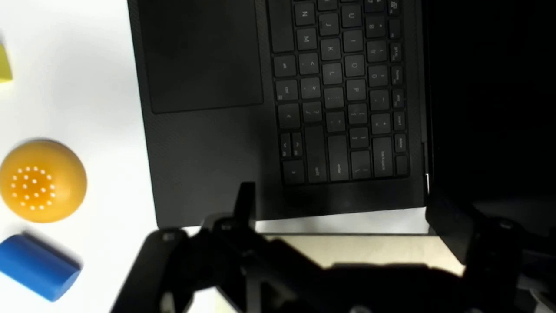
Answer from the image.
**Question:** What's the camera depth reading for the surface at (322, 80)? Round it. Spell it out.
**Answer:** twenty-five centimetres

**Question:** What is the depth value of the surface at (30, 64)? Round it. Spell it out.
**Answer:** twenty-six centimetres

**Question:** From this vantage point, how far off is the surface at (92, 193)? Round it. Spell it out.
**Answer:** twenty-seven centimetres

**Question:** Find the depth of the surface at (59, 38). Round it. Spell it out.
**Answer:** twenty-six centimetres

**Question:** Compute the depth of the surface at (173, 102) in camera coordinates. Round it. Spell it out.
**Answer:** twenty-five centimetres

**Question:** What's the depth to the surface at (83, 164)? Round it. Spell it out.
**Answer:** twenty-seven centimetres

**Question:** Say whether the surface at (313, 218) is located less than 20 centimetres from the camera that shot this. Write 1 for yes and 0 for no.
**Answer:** 0

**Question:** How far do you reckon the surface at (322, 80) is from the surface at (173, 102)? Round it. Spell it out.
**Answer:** twelve centimetres

